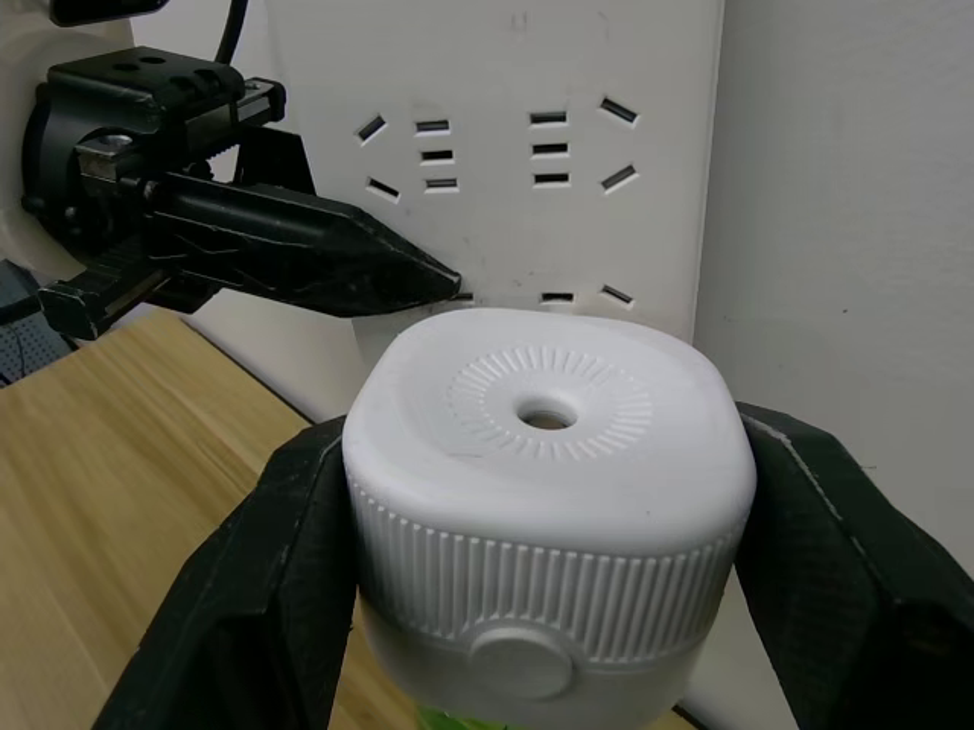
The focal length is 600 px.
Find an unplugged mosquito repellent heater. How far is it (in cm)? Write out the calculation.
Pixel: (550, 467)
Edge pixels: (353, 500), (737, 543)
Size in the image = √((737 - 353)² + (543 - 500)²) = 386 px
Physical size ≈ 4.8 cm
Depth = focal length · physical size / size in the image = 600 · 4.8 / 386 = 7.5 cm
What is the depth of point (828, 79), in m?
0.13
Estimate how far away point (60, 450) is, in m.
0.46
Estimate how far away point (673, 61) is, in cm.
10.8
